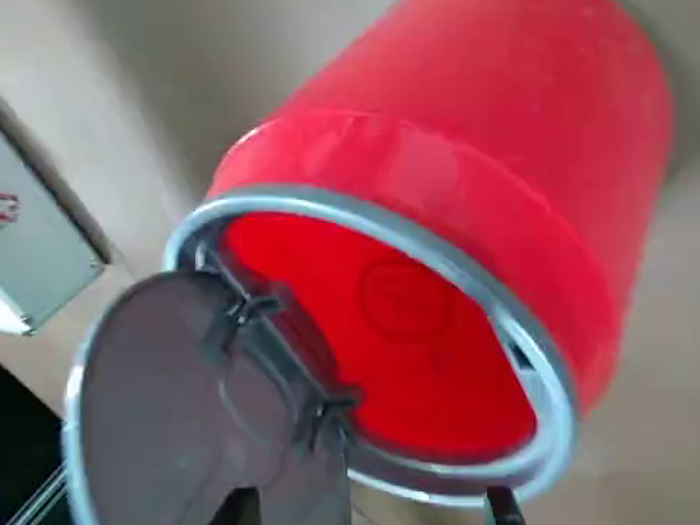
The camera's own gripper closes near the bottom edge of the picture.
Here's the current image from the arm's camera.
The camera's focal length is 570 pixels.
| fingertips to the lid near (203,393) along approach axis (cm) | 6.1 |
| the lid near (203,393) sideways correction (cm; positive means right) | -6.9 |
